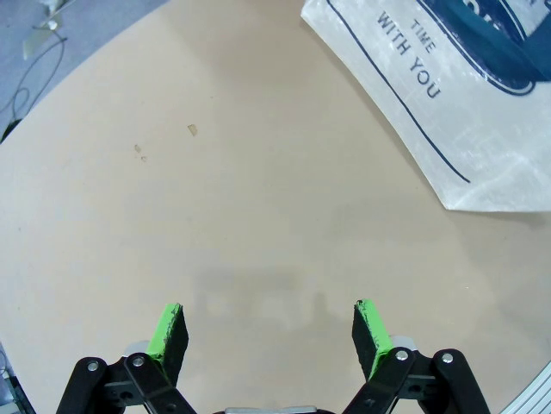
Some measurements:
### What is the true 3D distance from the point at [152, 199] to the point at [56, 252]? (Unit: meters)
0.144

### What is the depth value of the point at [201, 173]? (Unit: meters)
0.278

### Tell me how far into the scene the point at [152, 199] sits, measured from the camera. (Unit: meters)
0.281

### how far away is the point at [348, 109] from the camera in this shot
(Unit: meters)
0.267

